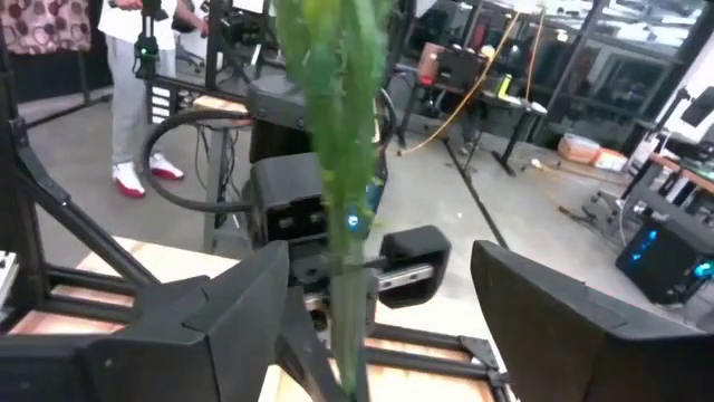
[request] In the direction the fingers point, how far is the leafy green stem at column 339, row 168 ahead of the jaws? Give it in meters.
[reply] 0.015 meters
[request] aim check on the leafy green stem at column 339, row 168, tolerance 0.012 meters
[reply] no
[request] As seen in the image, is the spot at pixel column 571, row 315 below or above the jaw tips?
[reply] below
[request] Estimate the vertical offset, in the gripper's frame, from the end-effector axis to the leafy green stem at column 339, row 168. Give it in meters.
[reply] 0.024 meters up
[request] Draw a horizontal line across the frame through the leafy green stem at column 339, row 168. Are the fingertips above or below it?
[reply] below
